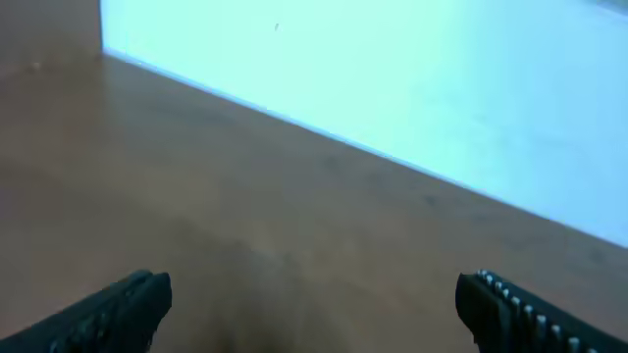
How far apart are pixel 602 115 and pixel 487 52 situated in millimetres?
228

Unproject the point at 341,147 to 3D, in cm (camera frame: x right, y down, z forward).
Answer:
(5.0, -5.8, 63.2)

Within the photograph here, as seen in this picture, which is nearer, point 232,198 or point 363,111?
point 232,198

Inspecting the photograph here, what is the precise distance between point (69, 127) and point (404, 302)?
495 millimetres

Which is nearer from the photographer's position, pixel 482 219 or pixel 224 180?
pixel 224 180

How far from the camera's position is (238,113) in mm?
621

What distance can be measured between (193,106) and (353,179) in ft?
1.058

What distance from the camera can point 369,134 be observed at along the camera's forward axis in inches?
25.24

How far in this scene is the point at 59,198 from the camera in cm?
33.6

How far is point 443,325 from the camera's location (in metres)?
0.357

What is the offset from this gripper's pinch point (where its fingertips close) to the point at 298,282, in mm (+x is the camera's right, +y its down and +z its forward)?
(-18, 81, 249)

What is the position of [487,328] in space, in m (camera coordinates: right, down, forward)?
(0.048, 0.043, 0.089)

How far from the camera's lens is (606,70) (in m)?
0.510

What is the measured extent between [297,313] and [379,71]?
0.443 meters

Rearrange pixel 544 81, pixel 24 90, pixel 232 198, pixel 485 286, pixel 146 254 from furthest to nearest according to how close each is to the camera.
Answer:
pixel 544 81, pixel 24 90, pixel 232 198, pixel 146 254, pixel 485 286

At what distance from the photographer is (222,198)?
0.415 metres

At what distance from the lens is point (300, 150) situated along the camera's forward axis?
57.5 centimetres

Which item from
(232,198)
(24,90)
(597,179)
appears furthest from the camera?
(597,179)

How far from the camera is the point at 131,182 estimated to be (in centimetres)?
38.7

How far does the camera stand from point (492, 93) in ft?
1.837

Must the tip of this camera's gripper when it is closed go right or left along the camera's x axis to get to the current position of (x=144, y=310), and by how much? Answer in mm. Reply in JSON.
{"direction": "left", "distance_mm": 47}

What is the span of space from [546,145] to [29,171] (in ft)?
2.561

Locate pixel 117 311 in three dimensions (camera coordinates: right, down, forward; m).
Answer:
(-0.049, 0.033, 0.077)

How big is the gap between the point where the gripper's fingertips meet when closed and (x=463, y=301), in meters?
0.050

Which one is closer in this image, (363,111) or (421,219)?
(421,219)

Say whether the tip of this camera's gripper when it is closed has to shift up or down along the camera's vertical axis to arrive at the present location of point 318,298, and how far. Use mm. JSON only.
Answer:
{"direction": "down", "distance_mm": 95}

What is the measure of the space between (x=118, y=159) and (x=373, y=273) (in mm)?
358
